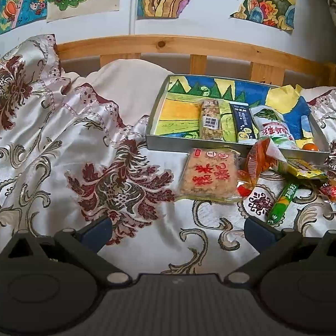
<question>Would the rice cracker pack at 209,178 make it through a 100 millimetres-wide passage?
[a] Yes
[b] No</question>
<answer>a</answer>
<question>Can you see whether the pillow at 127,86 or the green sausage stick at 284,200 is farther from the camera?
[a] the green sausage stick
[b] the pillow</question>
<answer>b</answer>
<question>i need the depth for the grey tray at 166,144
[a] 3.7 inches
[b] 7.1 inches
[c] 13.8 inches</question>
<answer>c</answer>
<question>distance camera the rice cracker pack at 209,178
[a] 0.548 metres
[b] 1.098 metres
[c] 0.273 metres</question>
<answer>c</answer>
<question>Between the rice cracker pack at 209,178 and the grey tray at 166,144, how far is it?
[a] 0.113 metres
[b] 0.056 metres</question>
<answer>a</answer>
